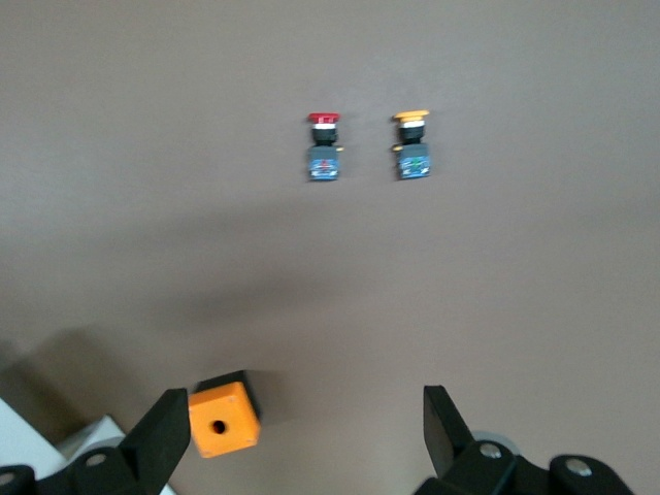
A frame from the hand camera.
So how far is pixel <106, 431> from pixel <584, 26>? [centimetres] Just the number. 79.9
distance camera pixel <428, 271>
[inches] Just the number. 20.8
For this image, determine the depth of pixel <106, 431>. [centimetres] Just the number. 54.7
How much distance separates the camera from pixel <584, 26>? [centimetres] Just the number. 46.2
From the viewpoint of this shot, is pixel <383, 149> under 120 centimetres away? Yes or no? yes
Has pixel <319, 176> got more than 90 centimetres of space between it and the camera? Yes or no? no
